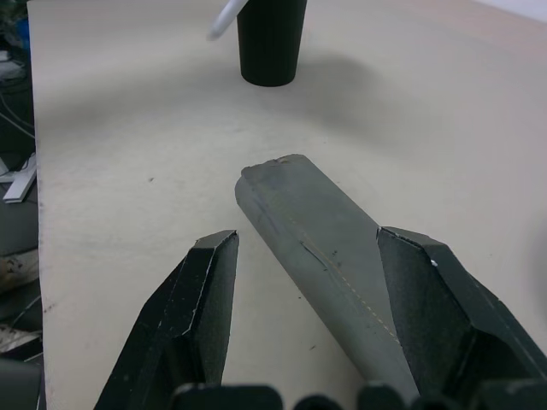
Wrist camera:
The z-distance from the camera to the spot at pixel x=233, y=163 is 9.7 inches.
Between the spot at pixel x=281, y=352 and the spot at pixel x=95, y=126, the one that comes first in depth is the spot at pixel x=281, y=352.
In the real scene, the spot at pixel x=281, y=352 and the black cup @ x=269, y=39 are separated by 10.3 inches, point to point.
In camera coordinates, the black cup @ x=269, y=39 has a depth of 11.9 inches.
The spot at pixel x=478, y=289 is at a depth of 2.6 inches.
Straight-line distance, the spot at pixel x=161, y=177 to the spot at pixel x=260, y=78: 6.1 inches.
The distance of the spot at pixel x=233, y=163 from the spot at pixel x=478, y=289 is about 7.8 inches.
The camera sees the spot at pixel x=260, y=78 at a depth of 12.9 inches.
